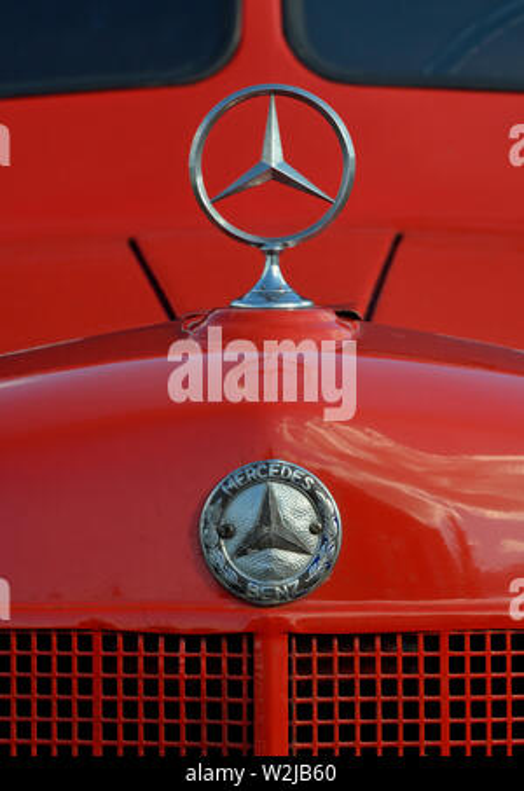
(1) Any idea how wide the chrome three-pointed star located at (271, 166) is?
Solution: 55 mm
(2) How wide do my fingers need to spread to hold the mercedes-benz hood ornament located at (266, 173)?
Solution: 75 mm
(3) To pick up the round mercedes-benz badge, how wide is it across?
Solution: 59 mm
